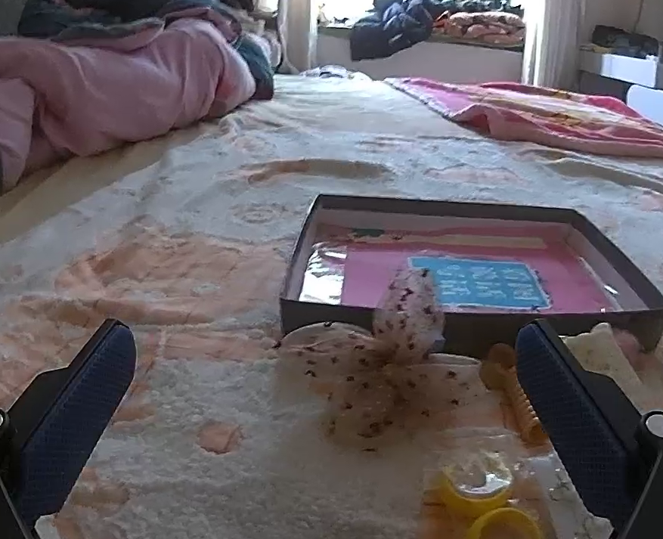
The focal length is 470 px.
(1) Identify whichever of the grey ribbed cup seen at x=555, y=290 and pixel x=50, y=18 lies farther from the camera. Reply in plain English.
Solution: This image doesn't seem to have a grey ribbed cup in it.
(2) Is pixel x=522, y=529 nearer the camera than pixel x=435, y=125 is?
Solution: Yes
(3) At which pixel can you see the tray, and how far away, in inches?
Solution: x=475, y=319, 11.8 inches
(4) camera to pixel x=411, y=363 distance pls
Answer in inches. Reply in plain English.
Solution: Seen from the camera, pixel x=411, y=363 lies at a depth of 10.1 inches.
